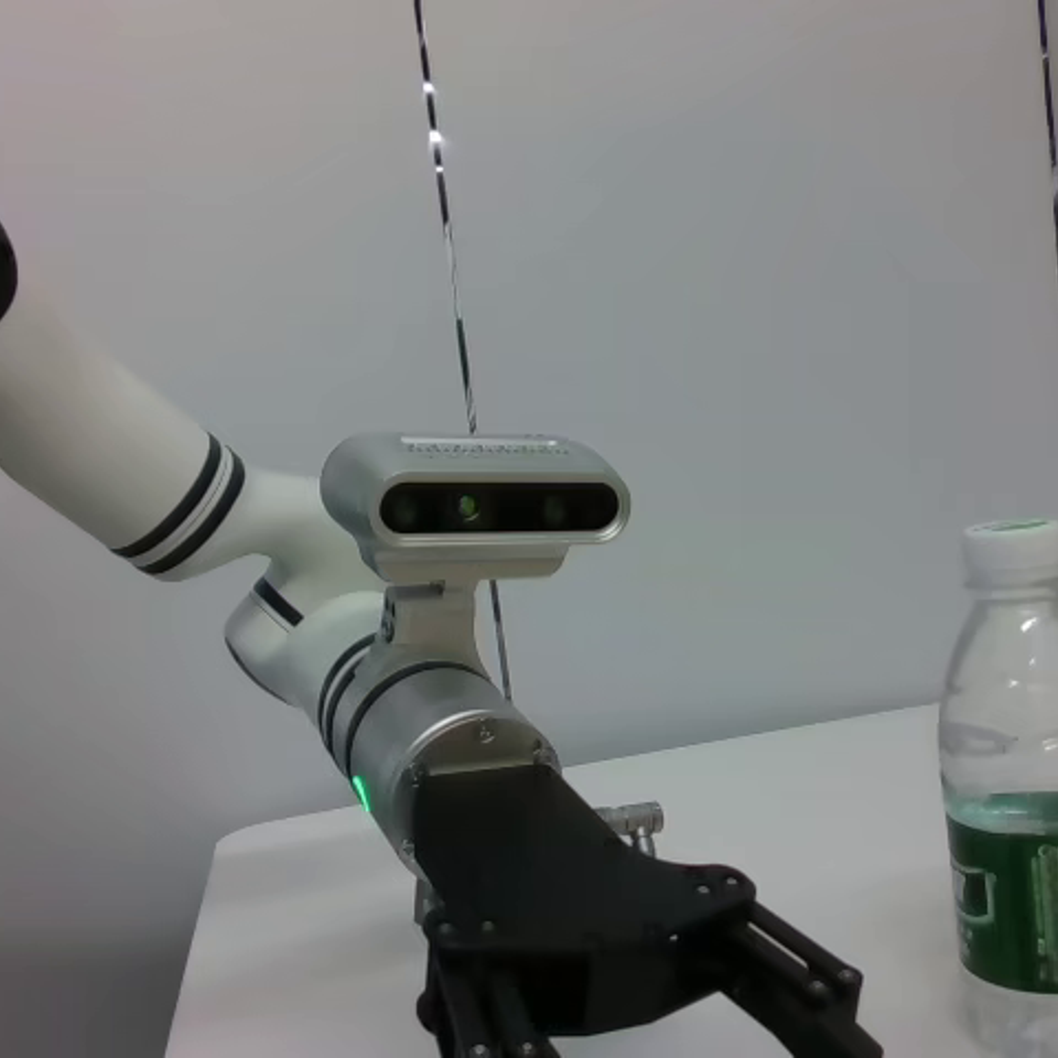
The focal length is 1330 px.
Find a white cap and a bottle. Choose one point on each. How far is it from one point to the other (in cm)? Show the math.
White cap: at (1006, 552), depth: about 42.6 cm
Bottle: at (1037, 781), depth: about 42.5 cm
Offset in the image plane: about 7.3 cm
Depth offset = 42.6 - 42.5 = 0.1 cm
Total distance = sqrt(offset in the image plane^2 + depth offset^2) = sqrt(7.3^2 + 0.1^2) = 7.3 cm
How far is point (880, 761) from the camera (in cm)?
78.6
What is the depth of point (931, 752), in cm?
79.4
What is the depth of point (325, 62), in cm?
81.4
